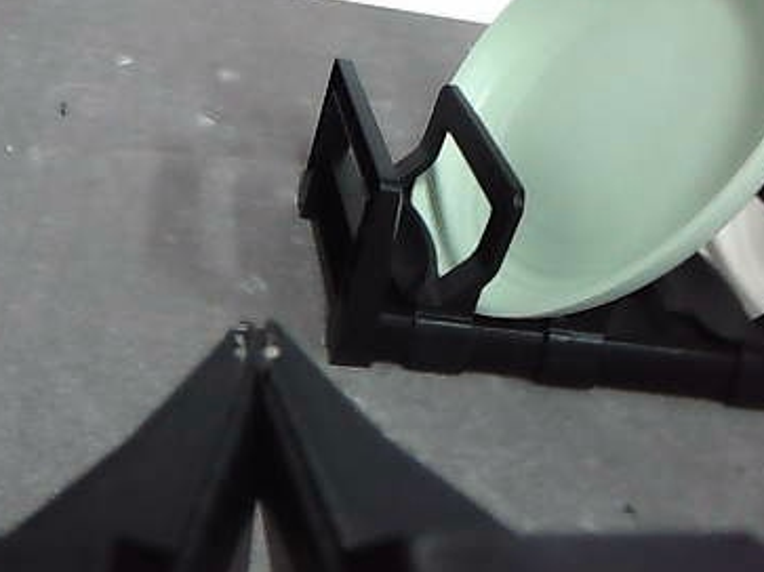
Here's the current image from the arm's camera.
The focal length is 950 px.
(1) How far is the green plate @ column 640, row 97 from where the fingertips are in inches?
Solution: 12.0
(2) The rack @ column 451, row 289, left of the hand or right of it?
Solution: right
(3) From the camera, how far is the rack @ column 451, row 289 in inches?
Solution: 14.6
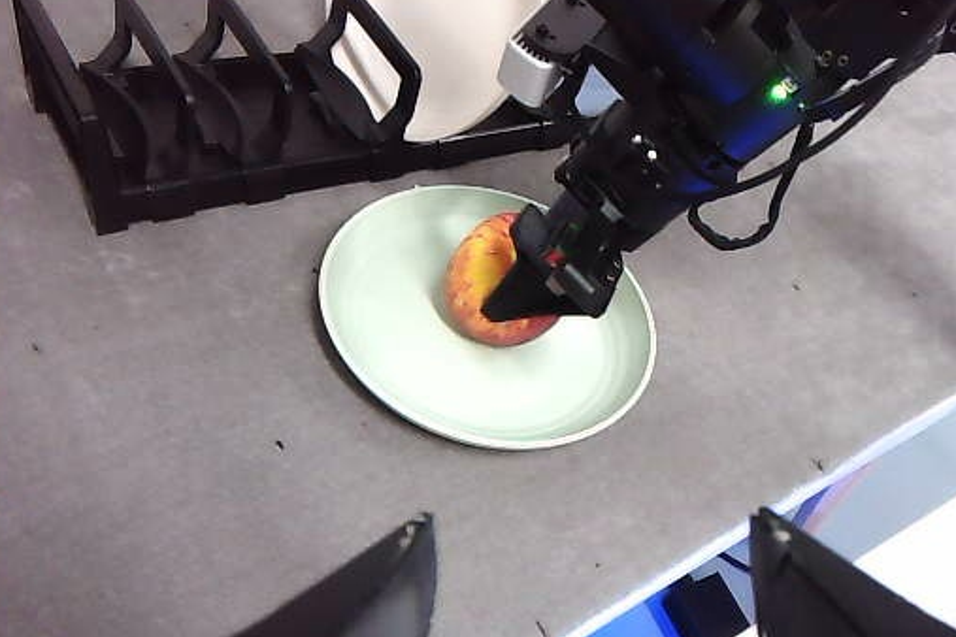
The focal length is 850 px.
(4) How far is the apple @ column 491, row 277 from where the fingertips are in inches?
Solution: 13.4
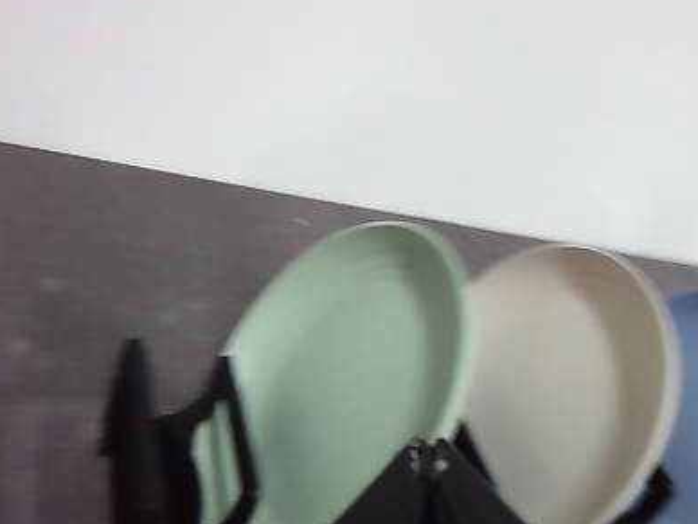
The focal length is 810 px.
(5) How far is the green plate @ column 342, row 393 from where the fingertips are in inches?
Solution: 12.8
